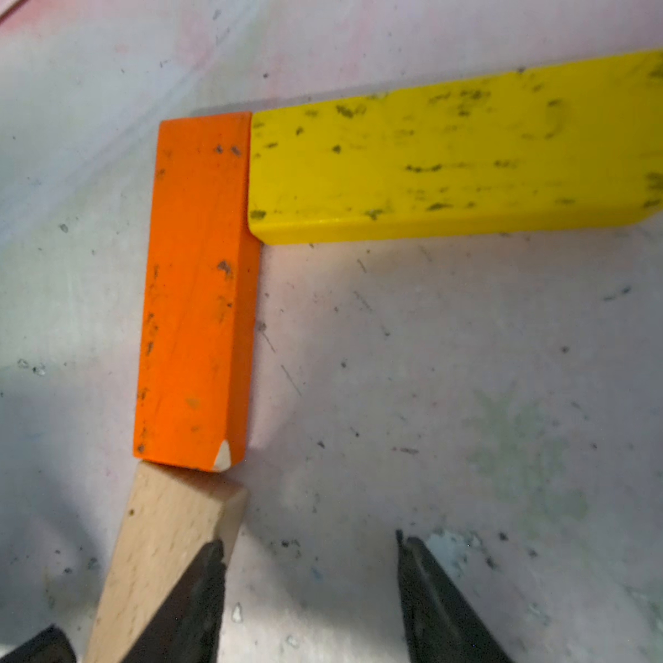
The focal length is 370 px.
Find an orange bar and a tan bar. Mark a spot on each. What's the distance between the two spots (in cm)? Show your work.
Orange bar: at (198, 287), depth ≈ 9.8 cm
Tan bar: at (162, 552), depth ≈ 9.9 cm
Offset across the image ≈ 6.6 cm
Depth offset = 9.9 − 9.8 = 0.1 cm
Distance = √(offset across the image² + depth offset²) = √(6.6² + 0.1²) = 6.6 cm
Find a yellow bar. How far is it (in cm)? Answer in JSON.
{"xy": [460, 150], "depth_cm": 8.2}
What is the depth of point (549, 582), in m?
0.09
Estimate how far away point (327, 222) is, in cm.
9.0
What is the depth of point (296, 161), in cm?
9.2
